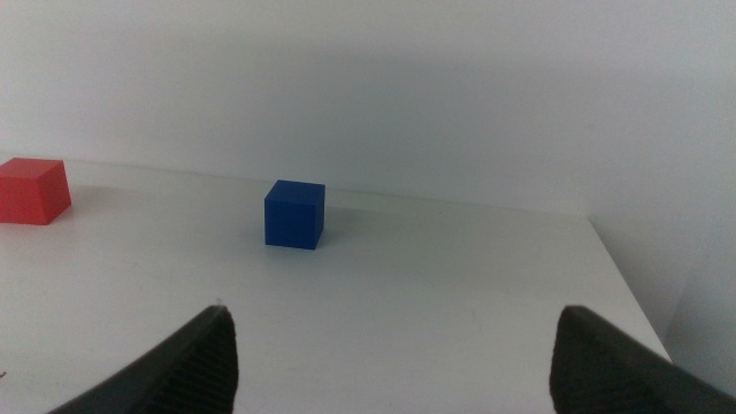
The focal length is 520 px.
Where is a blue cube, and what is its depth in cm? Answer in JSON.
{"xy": [294, 215], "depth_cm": 50.0}
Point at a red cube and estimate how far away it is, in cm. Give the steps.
Location: (32, 191)
Endpoints: (35, 159), (35, 224)
Size in pixels = 224 - 159 = 65 px
True size ~ 6.9 cm
Distance from the camera = focal length * true size / size in pixels = 520 * 6.9 / 65 = 55.2 cm
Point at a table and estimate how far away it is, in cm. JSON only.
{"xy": [506, 288], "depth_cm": 48.3}
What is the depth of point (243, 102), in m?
0.634
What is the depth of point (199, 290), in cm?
44.2
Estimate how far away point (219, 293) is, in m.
0.441
